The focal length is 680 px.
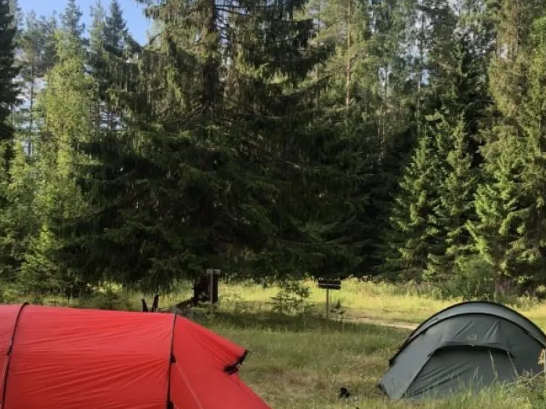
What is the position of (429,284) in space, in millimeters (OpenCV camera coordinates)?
(7815, 4088, 35387)

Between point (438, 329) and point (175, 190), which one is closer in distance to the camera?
point (438, 329)

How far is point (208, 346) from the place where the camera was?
724 cm

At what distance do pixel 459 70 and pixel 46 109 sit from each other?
2172 centimetres

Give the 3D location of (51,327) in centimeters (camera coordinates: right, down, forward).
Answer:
(-235, 130, 695)

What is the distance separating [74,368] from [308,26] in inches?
559

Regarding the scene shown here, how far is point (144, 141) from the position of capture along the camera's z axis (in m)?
17.2

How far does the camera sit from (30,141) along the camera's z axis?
35.1m

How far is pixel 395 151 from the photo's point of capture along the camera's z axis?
42625mm

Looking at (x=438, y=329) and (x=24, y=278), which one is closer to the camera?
(x=438, y=329)

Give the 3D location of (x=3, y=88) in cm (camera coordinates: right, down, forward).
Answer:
(-1010, -436, 2508)

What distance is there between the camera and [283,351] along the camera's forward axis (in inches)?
493

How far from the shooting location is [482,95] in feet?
127

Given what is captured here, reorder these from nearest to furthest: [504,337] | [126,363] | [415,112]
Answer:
1. [126,363]
2. [504,337]
3. [415,112]

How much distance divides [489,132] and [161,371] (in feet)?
105

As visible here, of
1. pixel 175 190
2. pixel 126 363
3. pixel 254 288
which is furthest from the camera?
pixel 254 288

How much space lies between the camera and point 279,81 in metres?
19.6

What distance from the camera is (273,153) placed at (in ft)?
61.8

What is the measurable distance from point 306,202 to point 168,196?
392 centimetres

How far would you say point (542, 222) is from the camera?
3355cm

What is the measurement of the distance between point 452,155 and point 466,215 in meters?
3.19

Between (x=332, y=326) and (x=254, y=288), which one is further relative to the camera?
(x=254, y=288)

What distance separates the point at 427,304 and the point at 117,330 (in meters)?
23.4
